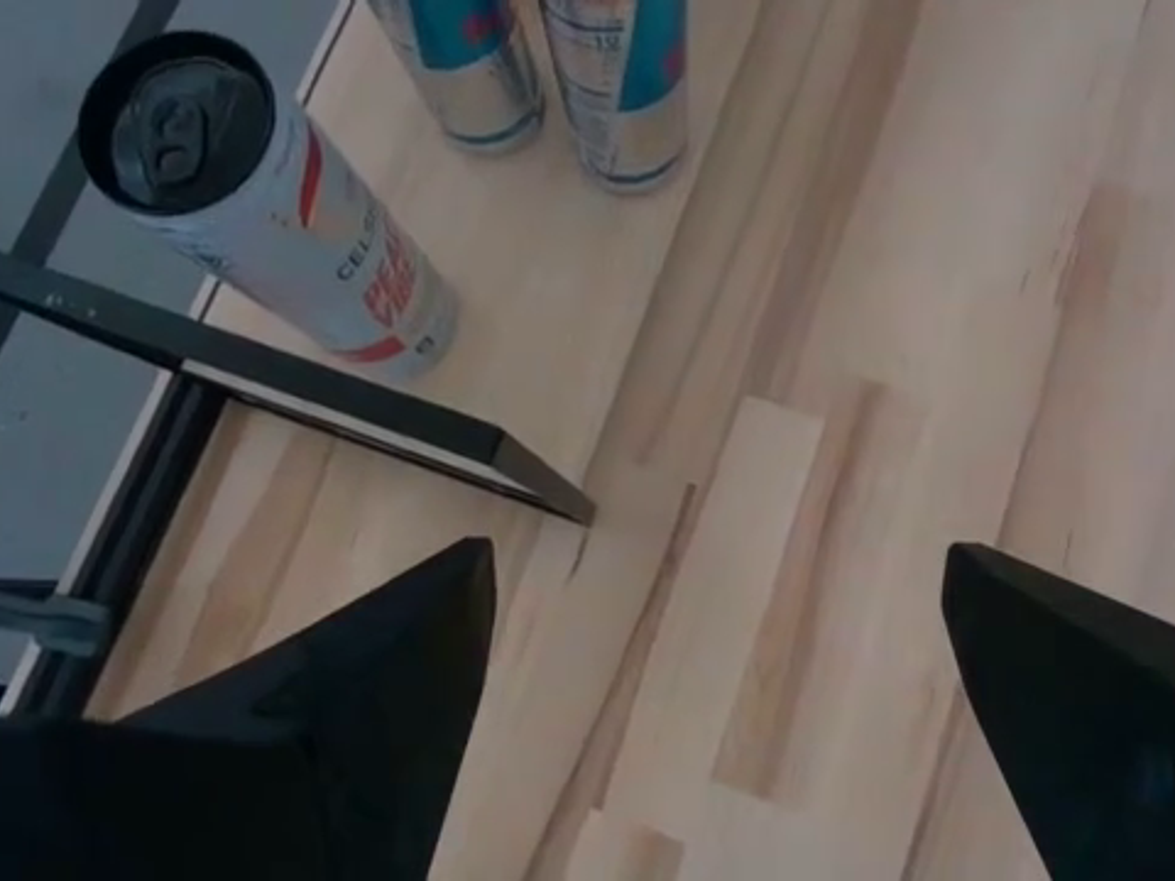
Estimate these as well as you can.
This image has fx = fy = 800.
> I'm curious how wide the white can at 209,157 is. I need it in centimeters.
About 5.1 cm
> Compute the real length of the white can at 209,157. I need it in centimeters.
About 15.3 cm
